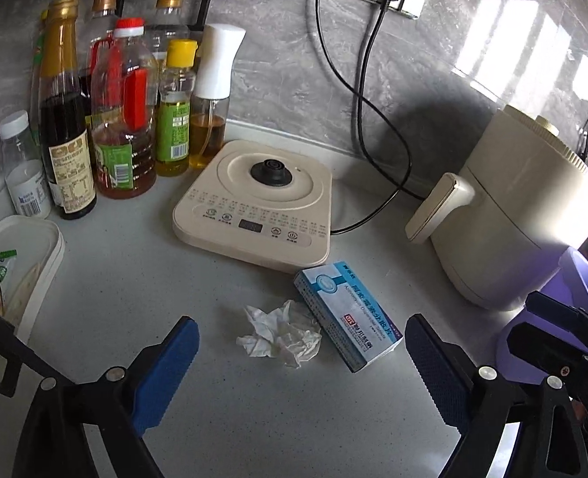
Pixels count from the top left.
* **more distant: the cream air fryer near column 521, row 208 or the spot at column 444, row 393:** the cream air fryer near column 521, row 208
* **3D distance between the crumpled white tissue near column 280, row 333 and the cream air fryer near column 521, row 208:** 29.7 centimeters
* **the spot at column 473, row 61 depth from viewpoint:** 28.7 centimeters
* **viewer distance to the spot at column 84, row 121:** 20.2 centimeters
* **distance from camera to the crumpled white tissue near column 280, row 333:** 21.7 centimeters
